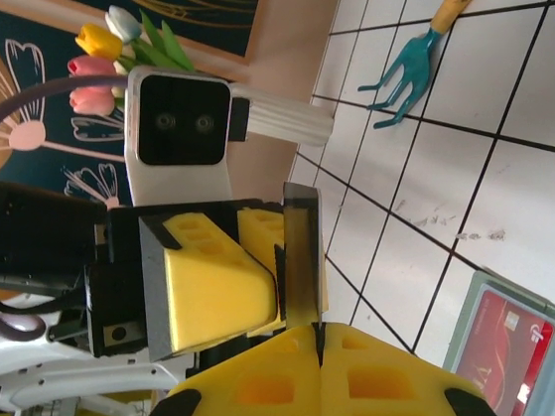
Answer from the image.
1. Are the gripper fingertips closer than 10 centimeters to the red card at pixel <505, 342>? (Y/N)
N.
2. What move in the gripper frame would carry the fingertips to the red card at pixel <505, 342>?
12.7 centimeters to the right / 12.7 centimeters down / 12.4 centimeters forward.
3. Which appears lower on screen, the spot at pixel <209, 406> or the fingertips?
The spot at pixel <209, 406>.
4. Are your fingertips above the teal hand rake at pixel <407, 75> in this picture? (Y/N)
N.
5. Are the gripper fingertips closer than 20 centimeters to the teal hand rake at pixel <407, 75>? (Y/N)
N.
